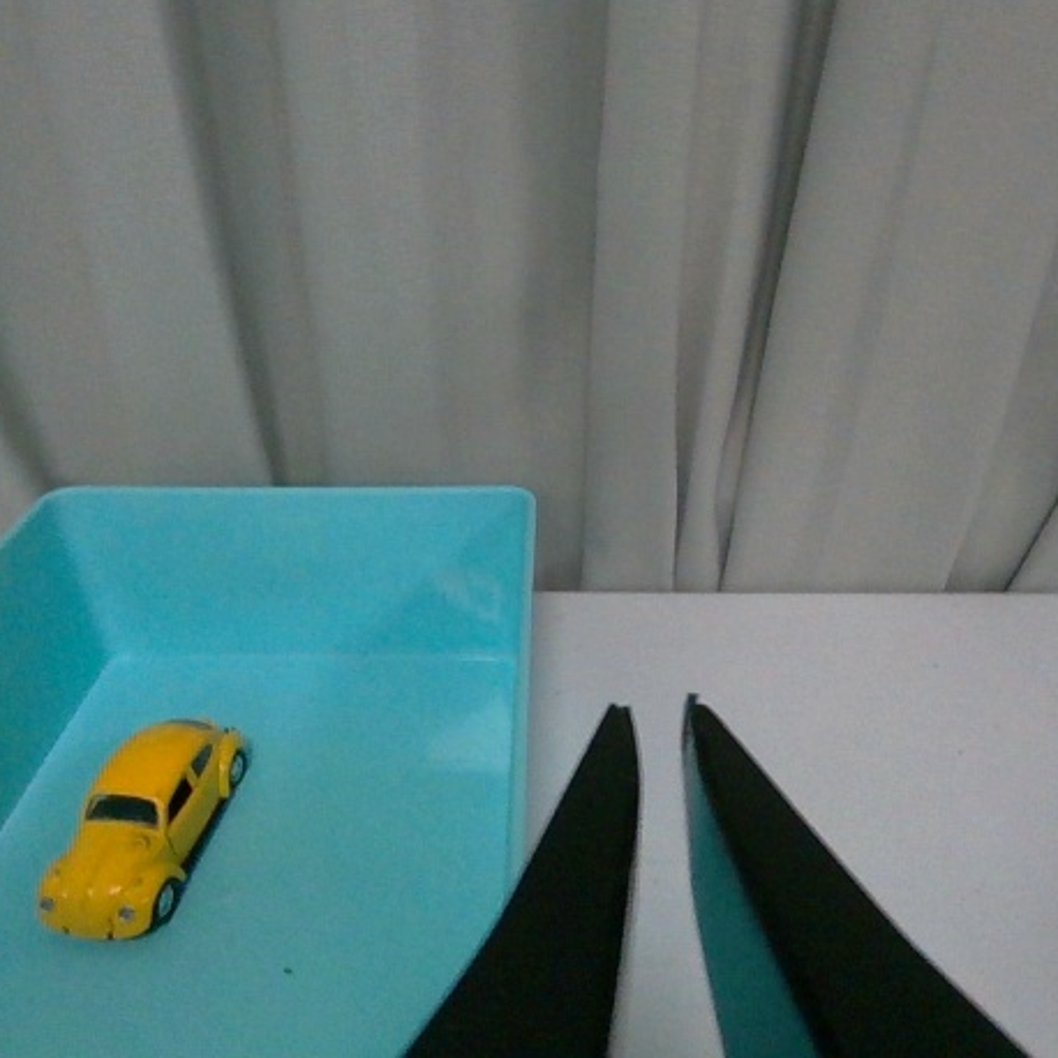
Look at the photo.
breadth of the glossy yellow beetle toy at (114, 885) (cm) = 4.8
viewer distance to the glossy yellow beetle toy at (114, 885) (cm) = 34.7
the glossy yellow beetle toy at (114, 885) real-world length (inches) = 3.6
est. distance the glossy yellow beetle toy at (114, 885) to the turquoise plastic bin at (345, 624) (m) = 0.175
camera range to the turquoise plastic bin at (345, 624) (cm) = 49.1
